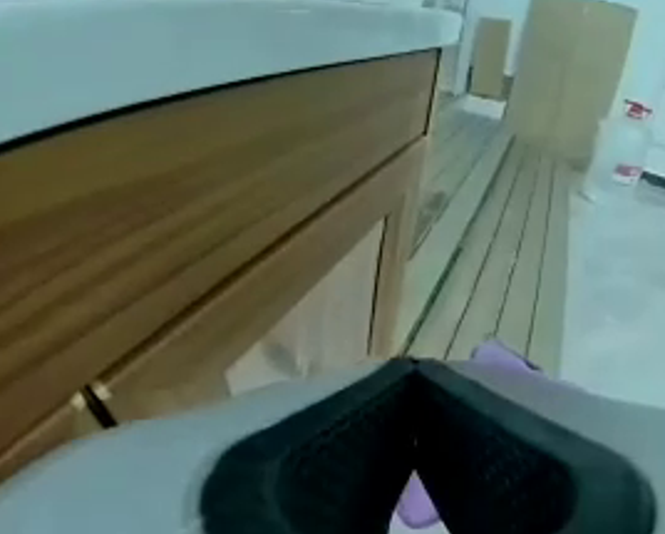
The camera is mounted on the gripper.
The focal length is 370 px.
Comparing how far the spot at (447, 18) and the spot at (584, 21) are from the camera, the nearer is the spot at (447, 18).
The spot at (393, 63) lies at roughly 189 millimetres from the camera.
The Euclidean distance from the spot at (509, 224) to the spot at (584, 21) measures 1361 millimetres.
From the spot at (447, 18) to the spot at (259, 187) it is 188 millimetres.
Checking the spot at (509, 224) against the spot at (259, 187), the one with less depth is the spot at (259, 187).
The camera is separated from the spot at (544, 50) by 1622 millimetres.
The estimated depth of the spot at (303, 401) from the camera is 95 millimetres.
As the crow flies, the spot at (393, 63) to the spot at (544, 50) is 2114 millimetres.
